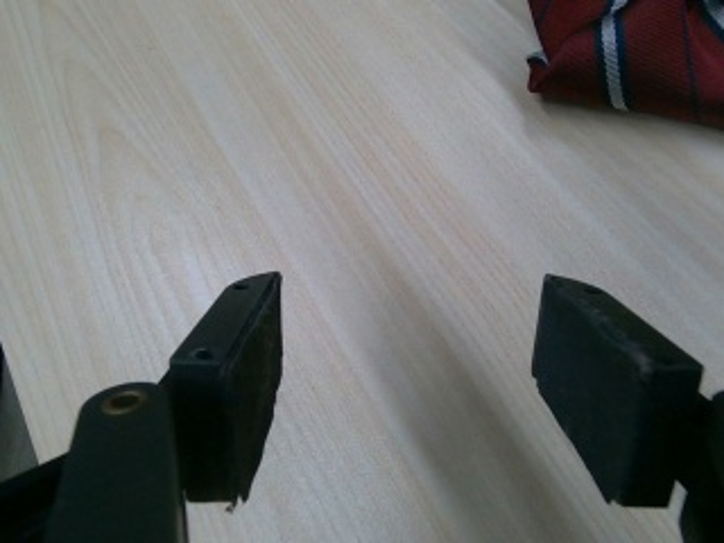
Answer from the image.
Operator: Which is farther from the spot the photo was taken from, the spot at pixel [550, 351] or the spot at pixel [5, 150]?
1. the spot at pixel [550, 351] 2. the spot at pixel [5, 150]
Robot: 2
Operator: Which is farther from the spot the photo was taken from, the spot at pixel [14, 150] or the spot at pixel [401, 207]?
1. the spot at pixel [401, 207] 2. the spot at pixel [14, 150]
Robot: 2
Operator: Which is farther from the spot the photo was taken from, the spot at pixel [607, 213] or the spot at pixel [35, 216]?
1. the spot at pixel [607, 213] 2. the spot at pixel [35, 216]
Robot: 2
Operator: Depth of the spot at pixel [695, 84] from the viewer?
1. 13.4 cm 2. 8.9 cm 3. 20.3 cm 4. 5.8 cm
Robot: 1
